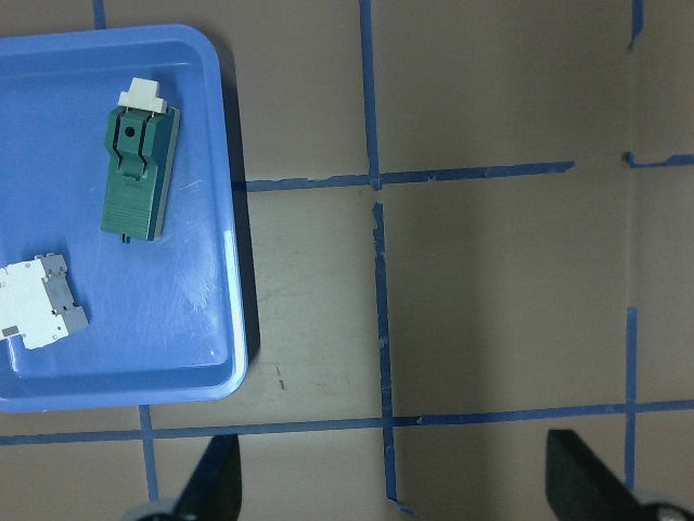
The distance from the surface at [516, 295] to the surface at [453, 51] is 23.4 cm.
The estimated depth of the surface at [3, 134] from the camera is 46.1 cm.
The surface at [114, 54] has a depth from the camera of 43.6 cm.
